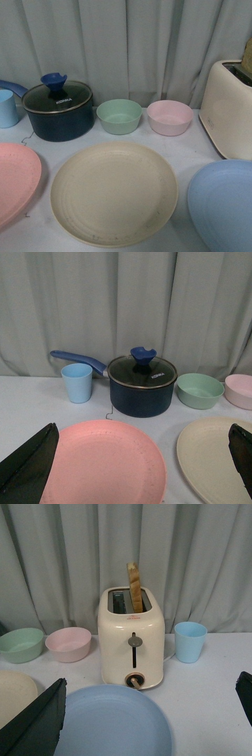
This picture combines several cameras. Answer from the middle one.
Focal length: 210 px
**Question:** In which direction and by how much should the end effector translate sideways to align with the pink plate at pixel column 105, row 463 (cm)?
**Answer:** From here, 3.6 cm to the left.

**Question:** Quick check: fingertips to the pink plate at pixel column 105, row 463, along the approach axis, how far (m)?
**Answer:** Close to 0.181 m.

